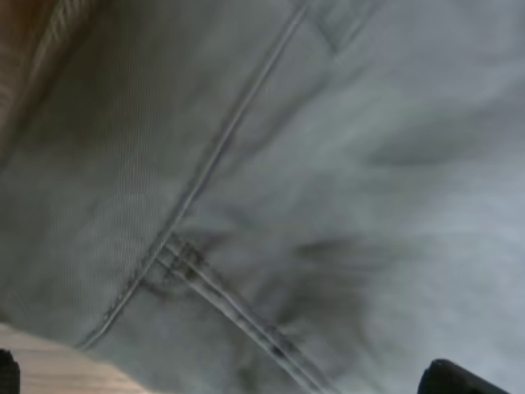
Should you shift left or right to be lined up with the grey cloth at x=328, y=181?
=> Right.
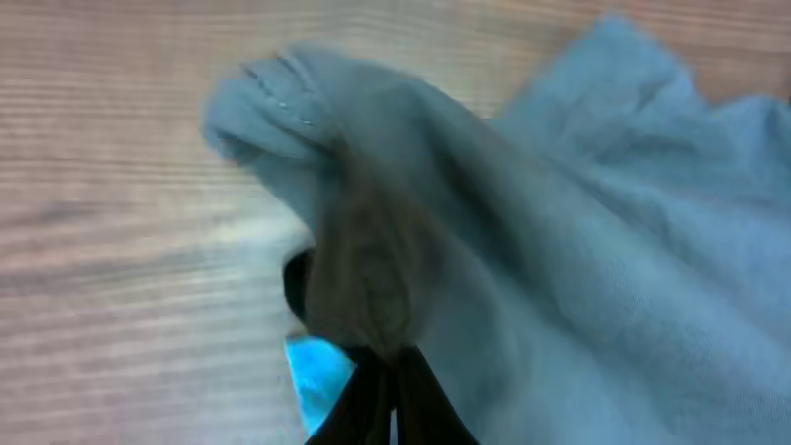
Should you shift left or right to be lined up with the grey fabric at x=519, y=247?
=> Right.
